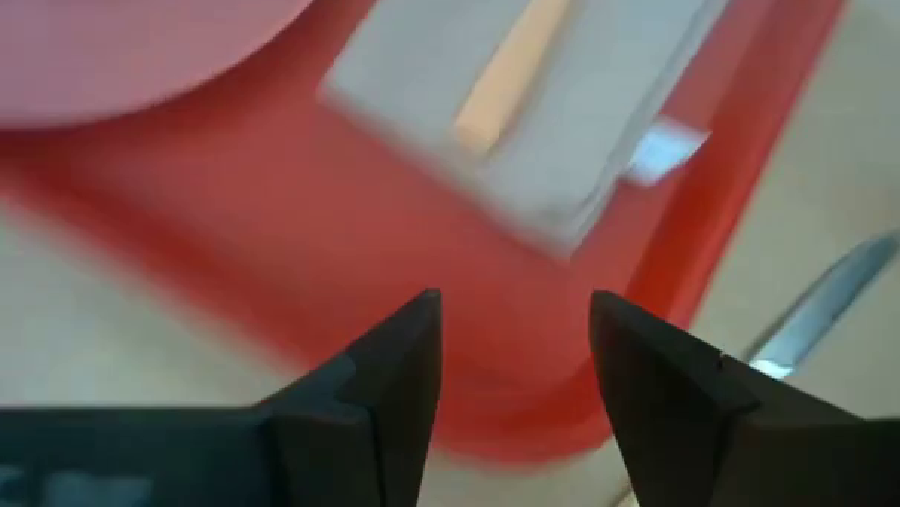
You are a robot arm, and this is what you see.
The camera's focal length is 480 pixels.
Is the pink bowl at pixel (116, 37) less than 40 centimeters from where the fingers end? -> yep
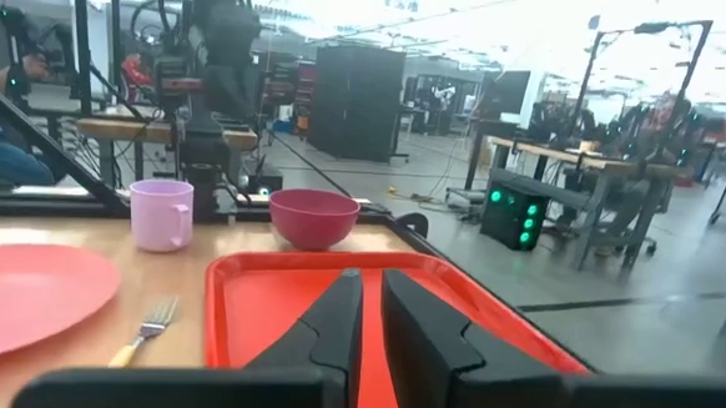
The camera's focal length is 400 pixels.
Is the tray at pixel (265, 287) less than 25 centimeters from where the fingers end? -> nope
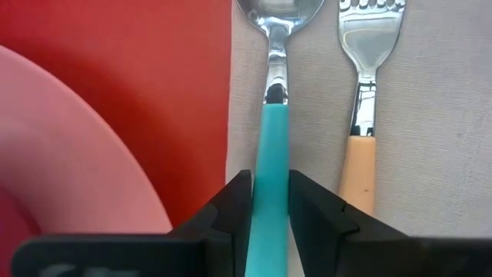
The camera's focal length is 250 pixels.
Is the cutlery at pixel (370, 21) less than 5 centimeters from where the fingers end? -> nope
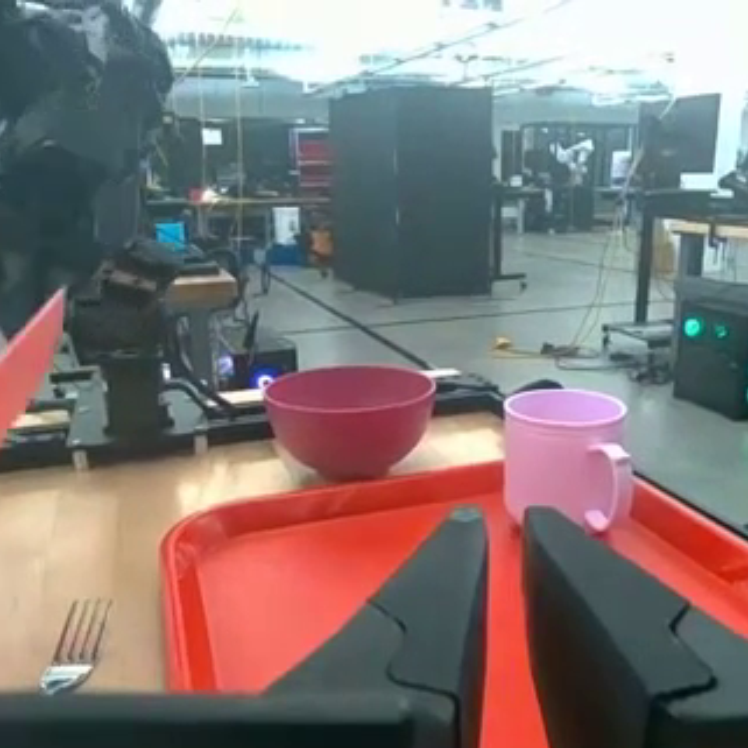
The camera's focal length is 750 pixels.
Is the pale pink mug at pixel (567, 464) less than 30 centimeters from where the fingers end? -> nope
